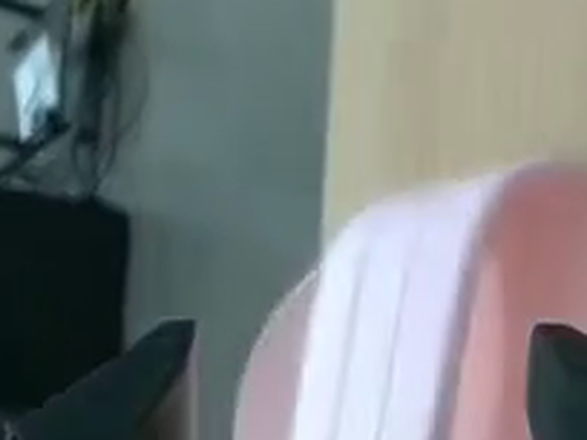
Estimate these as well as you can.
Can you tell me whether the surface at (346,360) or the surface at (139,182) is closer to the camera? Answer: The surface at (346,360)
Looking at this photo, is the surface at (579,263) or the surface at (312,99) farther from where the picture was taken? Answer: The surface at (312,99)
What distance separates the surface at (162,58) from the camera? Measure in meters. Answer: 2.62 m
